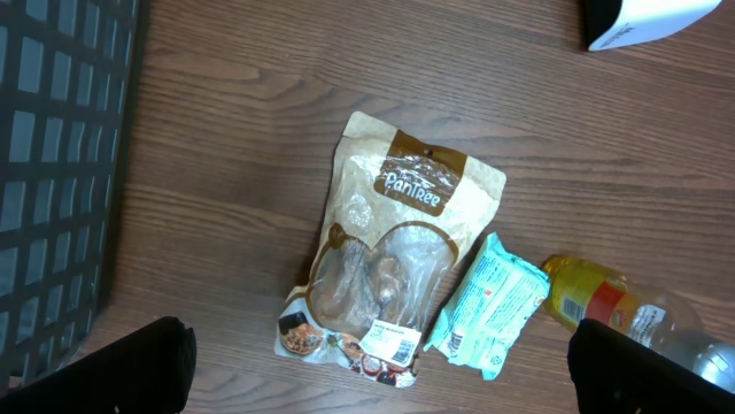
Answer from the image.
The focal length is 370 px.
Query: Can you estimate how wide the teal packet @ (498,297) actually is?
[A] 7.0 centimetres [B] 4.0 centimetres
Result: [A] 7.0 centimetres
Query: Need to know how long the teal packet @ (498,297) is before moving on.
[A] 11.5 centimetres [B] 1.2 centimetres [C] 5.4 centimetres [D] 2.6 centimetres
Result: [A] 11.5 centimetres
Query: please estimate depth for the white barcode scanner @ (626,22)
[A] 29.4 centimetres [B] 20.3 centimetres
Result: [A] 29.4 centimetres
